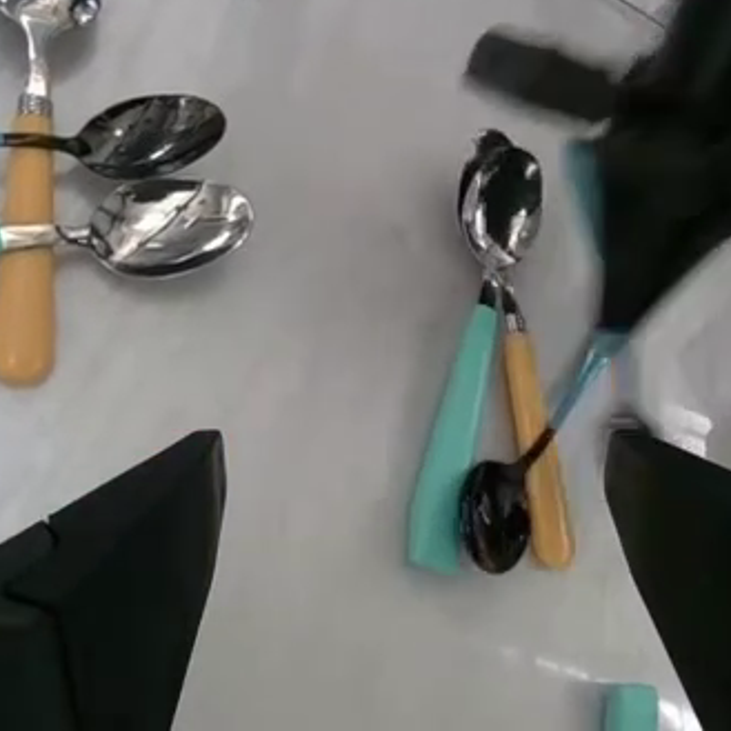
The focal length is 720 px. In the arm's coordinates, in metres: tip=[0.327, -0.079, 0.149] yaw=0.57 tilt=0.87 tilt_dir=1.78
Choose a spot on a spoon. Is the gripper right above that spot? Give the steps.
Spoon: pixel (149, 134)
Going straight down, the gripper lands at: (203, 585)
Gap right in the picture ≈ -0.041 m
Gap up in the picture ≈ 0.147 m
Picture right, in the arm's axes = (cos(yaw), sin(yaw)) = (cos(0.57), sin(0.57)) = (0.842, 0.540)
Picture up, in the arm's axes = (-sin(yaw), cos(yaw)) = (-0.540, 0.842)
Move = gap right × picture right + gap up × picture up = -0.041 × (0.842, 0.540) + 0.147 × (-0.540, 0.842) = (-0.114, 0.102) m
New position = tip + move = (0.327, -0.079) + (-0.114, 0.102) = (0.213, 0.023) m
Length of the move = √((-0.114)² + 0.102²) = 0.153 m
Lined up (within 0.02 m)? 0.153 ≥ 0.02, so no
